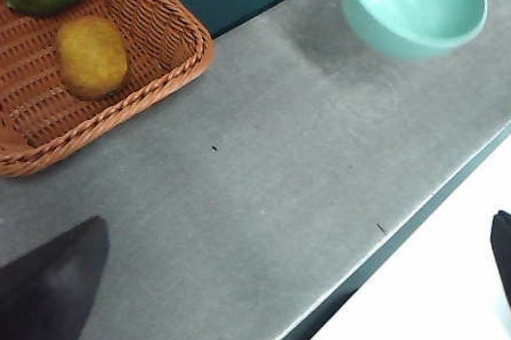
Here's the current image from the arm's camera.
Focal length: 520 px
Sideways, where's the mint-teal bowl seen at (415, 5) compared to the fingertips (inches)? Maybe 4.3 inches right.
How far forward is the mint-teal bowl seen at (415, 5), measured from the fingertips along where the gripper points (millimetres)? 397 millimetres or so.
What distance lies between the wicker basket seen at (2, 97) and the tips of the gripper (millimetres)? Close to 403 millimetres.
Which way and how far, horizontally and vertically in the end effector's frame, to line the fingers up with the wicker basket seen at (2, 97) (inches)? Shift 9.9 inches left and 3.0 inches down.
